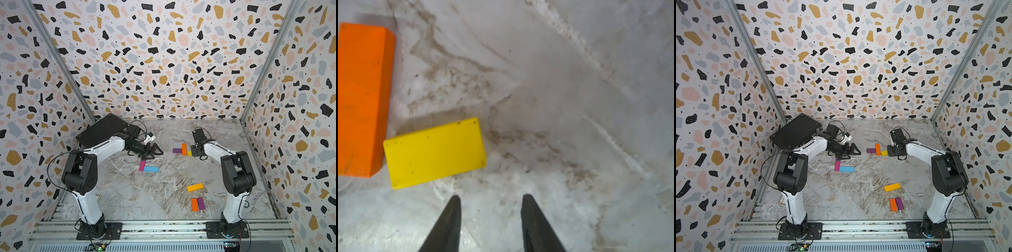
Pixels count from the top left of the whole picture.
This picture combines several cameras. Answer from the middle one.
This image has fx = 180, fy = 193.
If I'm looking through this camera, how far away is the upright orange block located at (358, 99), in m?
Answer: Roughly 0.114 m.
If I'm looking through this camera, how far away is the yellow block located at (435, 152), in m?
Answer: Roughly 0.117 m.
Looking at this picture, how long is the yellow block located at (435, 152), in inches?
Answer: Roughly 2.4 in.
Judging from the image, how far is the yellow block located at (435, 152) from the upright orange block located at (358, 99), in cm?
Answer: Roughly 5.6 cm.
